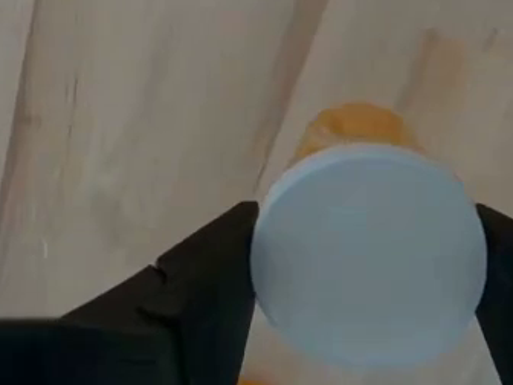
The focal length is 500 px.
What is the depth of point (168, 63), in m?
0.25
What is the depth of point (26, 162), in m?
0.27
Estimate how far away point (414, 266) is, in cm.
9.3
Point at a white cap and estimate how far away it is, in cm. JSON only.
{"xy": [370, 246], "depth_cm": 9.3}
